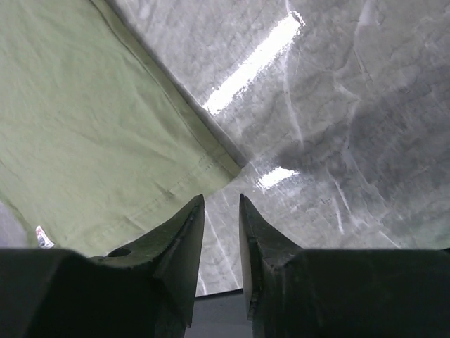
1. Tell me whether the green cloth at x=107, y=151 is left or right of the end effector.
(1) left
(2) right
1
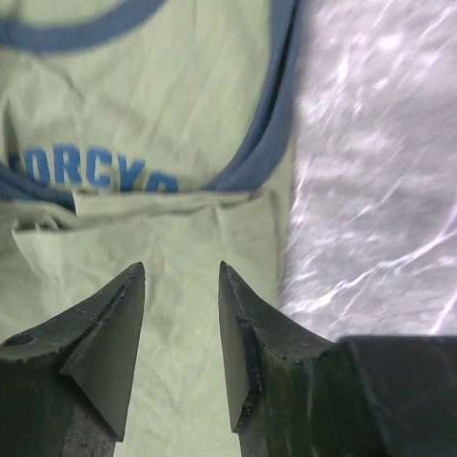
2. Tell me whether the navy-trimmed strap at x=7, y=32 is left or right of the end effector.
(1) left
(2) right
1
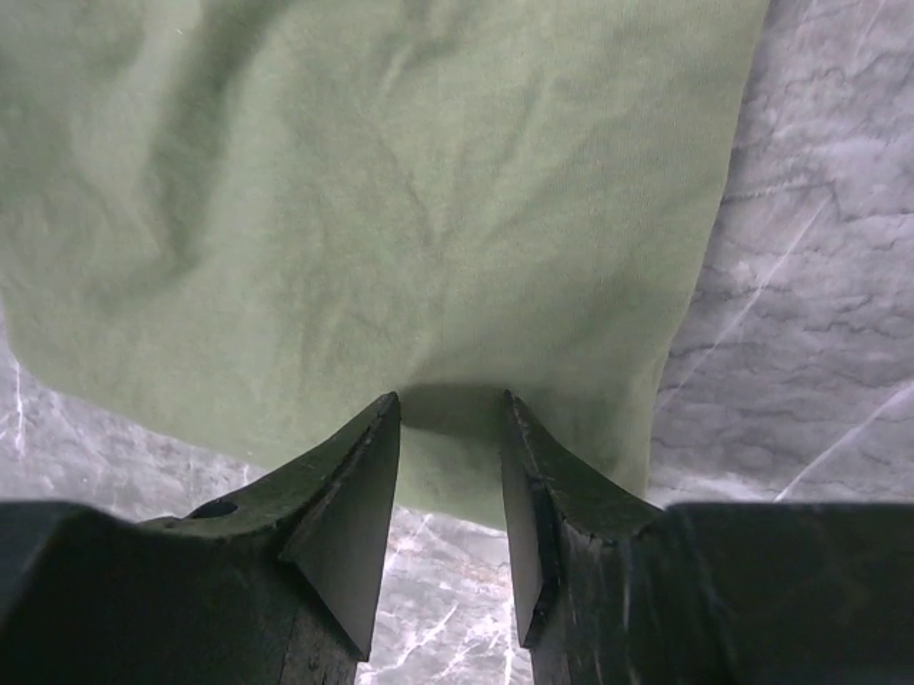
3. Tell me whether the green cloth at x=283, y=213 is left or right of the end effector.
(1) left
(2) right
1
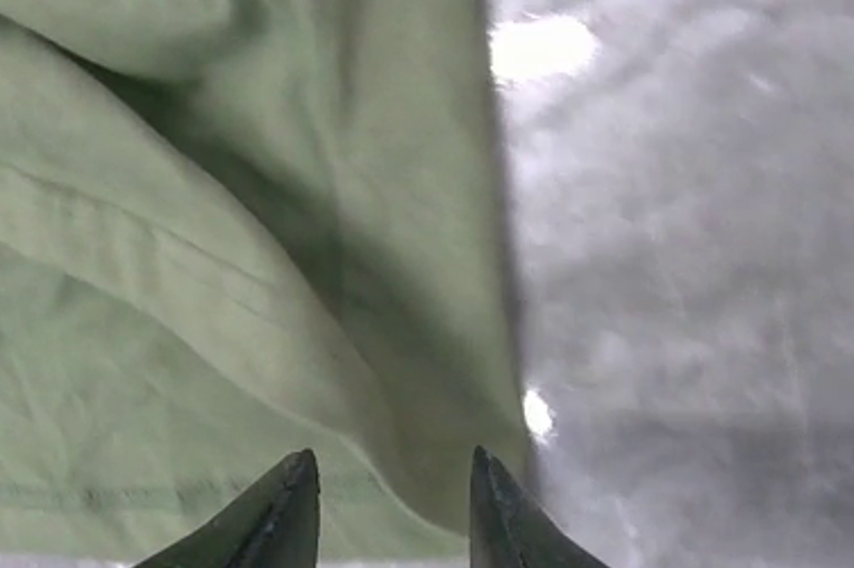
4. Tell me whether the green cloth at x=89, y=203 is left or right of the end effector.
(1) right
(2) left
2
